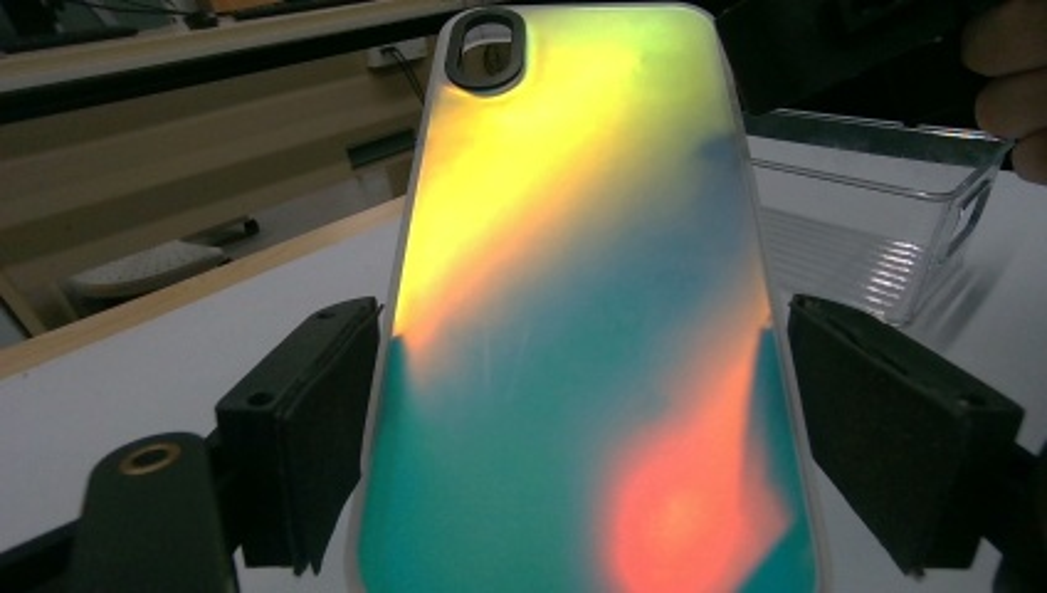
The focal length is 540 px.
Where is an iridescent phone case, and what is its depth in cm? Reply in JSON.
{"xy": [583, 465], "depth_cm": 7.8}
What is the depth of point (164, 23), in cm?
132.8
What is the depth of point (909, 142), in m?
0.312
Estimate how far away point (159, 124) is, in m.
1.145
